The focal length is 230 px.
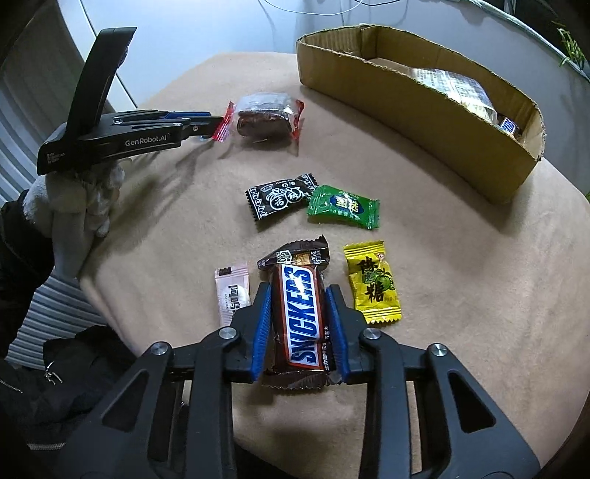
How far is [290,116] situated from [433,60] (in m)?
0.236

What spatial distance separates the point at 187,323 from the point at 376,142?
0.204 meters

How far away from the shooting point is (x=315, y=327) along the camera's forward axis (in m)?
0.100

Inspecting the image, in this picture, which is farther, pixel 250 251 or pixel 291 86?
pixel 291 86

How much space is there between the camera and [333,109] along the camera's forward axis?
0.206 m

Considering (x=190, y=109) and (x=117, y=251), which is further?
(x=190, y=109)

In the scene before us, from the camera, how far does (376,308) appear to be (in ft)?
0.369

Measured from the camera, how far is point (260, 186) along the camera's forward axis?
154 millimetres

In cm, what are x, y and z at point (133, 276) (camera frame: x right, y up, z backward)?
(-13.0, -3.5, -14.6)

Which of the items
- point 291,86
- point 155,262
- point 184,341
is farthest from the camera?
point 291,86

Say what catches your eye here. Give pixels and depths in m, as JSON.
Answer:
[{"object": "yellow sweet", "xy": [372, 284], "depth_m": 0.116}, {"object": "pink sachet", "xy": [232, 293], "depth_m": 0.128}, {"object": "black sweet", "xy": [282, 197], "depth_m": 0.147}, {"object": "green sweet", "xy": [343, 206], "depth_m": 0.144}]

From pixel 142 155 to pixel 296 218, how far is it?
0.213 metres

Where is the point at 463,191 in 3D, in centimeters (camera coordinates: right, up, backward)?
(13.7, 3.4, -14.8)

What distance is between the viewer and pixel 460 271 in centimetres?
12.1

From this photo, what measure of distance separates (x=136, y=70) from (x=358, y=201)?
457 millimetres

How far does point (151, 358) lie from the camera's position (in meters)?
0.057

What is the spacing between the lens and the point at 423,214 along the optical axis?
0.143 meters

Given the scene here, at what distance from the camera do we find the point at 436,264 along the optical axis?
12.6 centimetres
